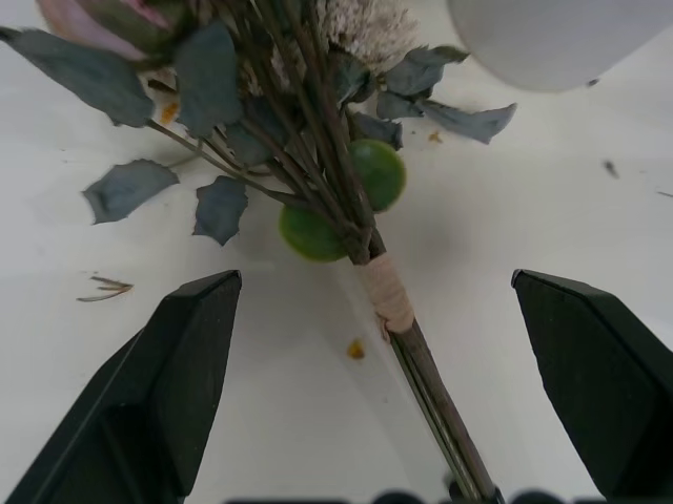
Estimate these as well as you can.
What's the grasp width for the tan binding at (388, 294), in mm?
12 millimeters.
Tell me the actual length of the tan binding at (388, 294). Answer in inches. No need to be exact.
1 inch.
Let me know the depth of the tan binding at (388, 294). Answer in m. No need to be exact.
0.13 meters.
